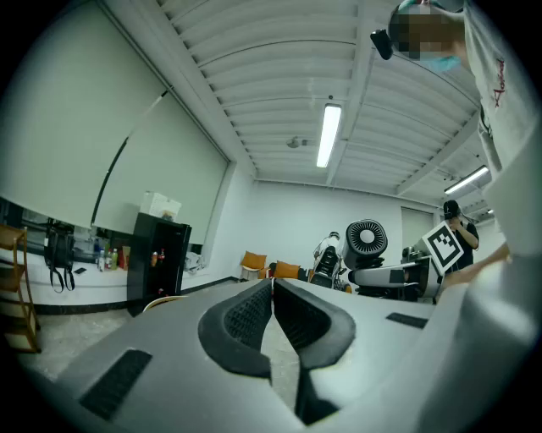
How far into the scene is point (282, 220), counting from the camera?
Approximately 3.04 meters.
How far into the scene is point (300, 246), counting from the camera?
Approximately 2.82 meters.
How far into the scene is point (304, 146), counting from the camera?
Approximately 2.20 meters.
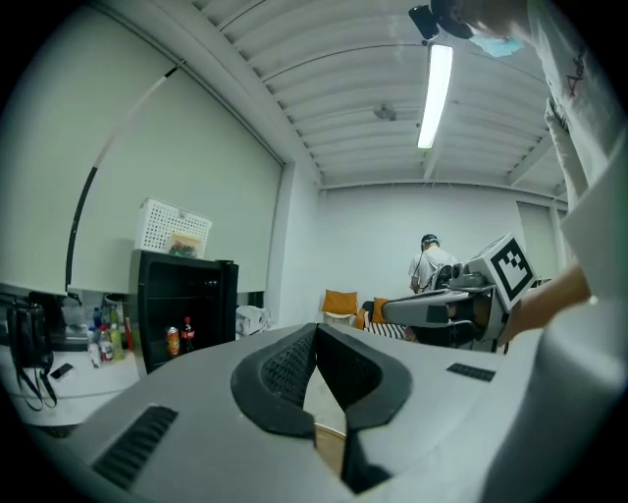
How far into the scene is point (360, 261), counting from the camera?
Approximately 2.35 meters.
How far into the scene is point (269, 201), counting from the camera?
Approximately 1.75 meters.
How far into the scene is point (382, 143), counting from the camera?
Approximately 1.77 meters.
